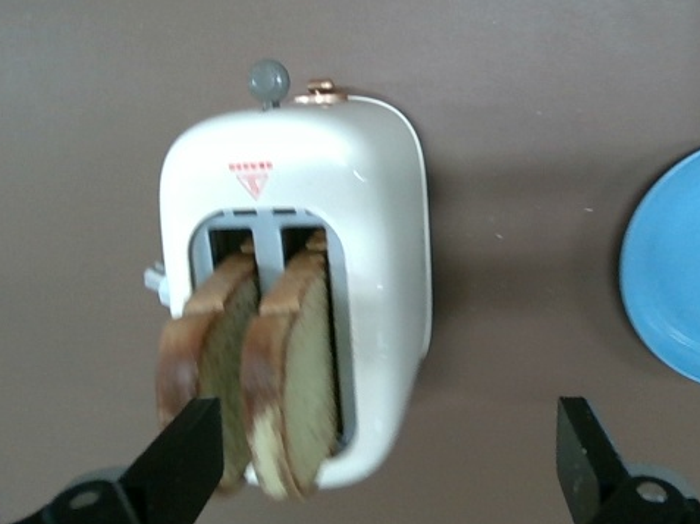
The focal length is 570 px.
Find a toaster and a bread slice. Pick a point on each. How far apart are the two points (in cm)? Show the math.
Toaster: pixel (270, 173), depth ≈ 29.7 cm
Bread slice: pixel (286, 370), depth ≈ 25.4 cm
Difference in the image plane ≈ 9.2 cm
Depth difference = 29.7 − 25.4 = 4.3 cm
Straight-line distance = √(difference in the image plane² + depth difference²) = √(9.2² + 4.3²) = 10.2 cm
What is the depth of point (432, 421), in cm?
49.6
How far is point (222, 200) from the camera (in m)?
0.303
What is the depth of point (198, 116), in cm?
46.6
